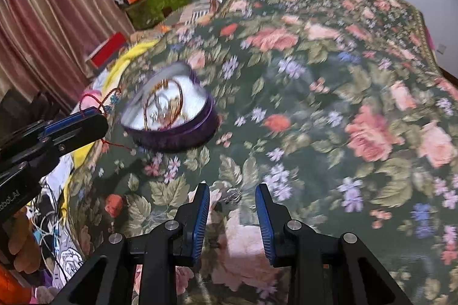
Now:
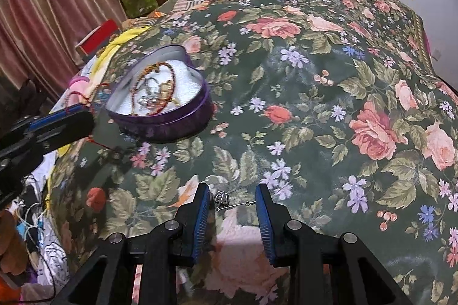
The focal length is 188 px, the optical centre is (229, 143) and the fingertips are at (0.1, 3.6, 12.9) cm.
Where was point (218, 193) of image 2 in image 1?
[223, 196]
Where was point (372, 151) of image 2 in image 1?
[367, 153]
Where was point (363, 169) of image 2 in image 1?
[358, 171]
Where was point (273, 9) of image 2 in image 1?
[271, 21]
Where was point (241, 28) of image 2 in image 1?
[241, 42]
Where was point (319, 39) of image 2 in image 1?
[314, 48]
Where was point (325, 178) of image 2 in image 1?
[322, 180]
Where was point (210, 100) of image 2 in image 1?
[215, 112]
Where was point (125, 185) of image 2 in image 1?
[142, 191]
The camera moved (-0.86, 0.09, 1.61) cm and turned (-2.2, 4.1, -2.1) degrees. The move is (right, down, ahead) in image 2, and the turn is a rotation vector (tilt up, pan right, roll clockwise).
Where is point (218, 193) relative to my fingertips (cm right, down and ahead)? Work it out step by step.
Same point in image 1: (223, 196)
Lens distortion: small
With the camera's turn undone = (223, 196) rotated by (2.2, -4.1, 2.1) degrees = (208, 188)
Shift in x = 208 - 218 = -10 px
Pixels from centre = 208 - 229 = -21 px
Depth = (focal length * move right - pixels from centre * move ahead) / shift = (188 * (-0.86) - (-21) * 1.61) / (-10) = (-161.68 - (-33.81)) / (-10) = -127.87 / (-10) = 12.8 cm
Right of the camera = (x - centre x) * depth / focal length = (218 - 229) * 12.8 / 188 = -0.7 cm
Down from the camera = (y - centre y) * depth / focal length = (193 - 143) * 12.8 / 188 = 3.4 cm
Offset = (right, down, depth) - fingertips = (-0.7, 3.4, 12.8) - (0.1, 3.6, 12.9) = (-0.8, -0.2, -0.1) cm
Between the fingers? yes
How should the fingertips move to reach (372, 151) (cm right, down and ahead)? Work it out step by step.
Same point in image 1: (367, 153)
Lens distortion: too large to triangulate
Depth: about 12.2 cm
Right of the camera: about 11.7 cm
Down from the camera: about 0.6 cm
Offset = (right, down, depth) - fingertips = (11.7, 0.6, 12.2) - (0.1, 3.6, 12.9) = (11.6, -3.0, -0.7) cm
Between the fingers? no
